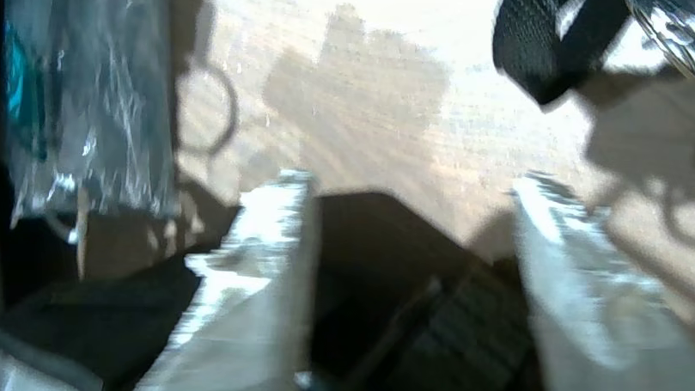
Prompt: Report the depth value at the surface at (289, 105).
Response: roughly 44.9 cm

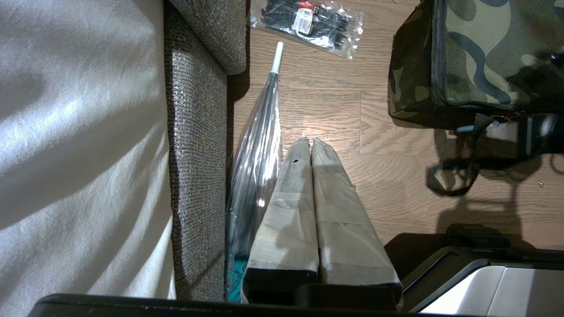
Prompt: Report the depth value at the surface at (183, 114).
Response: roughly 29.5 cm

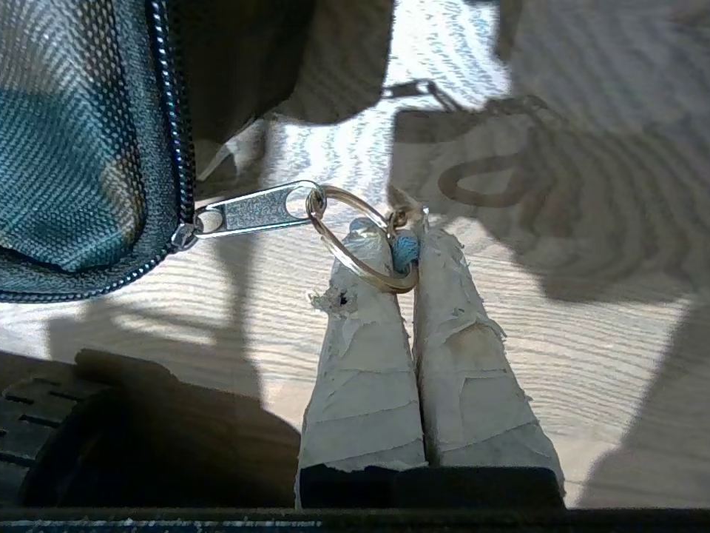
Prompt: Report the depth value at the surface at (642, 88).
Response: roughly 22.5 cm

